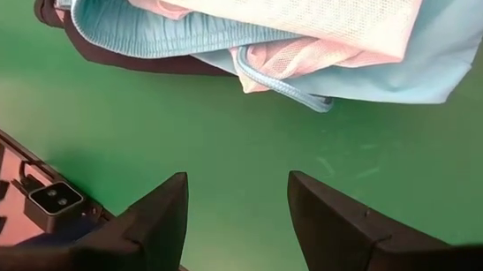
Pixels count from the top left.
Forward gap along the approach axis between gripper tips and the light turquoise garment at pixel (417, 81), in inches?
1.9 inches.

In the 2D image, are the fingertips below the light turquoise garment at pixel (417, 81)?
Yes.

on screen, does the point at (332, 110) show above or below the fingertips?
In the frame, the point at (332, 110) is above the fingertips.

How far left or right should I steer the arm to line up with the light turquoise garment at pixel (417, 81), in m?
Close to 0.090 metres to the right.

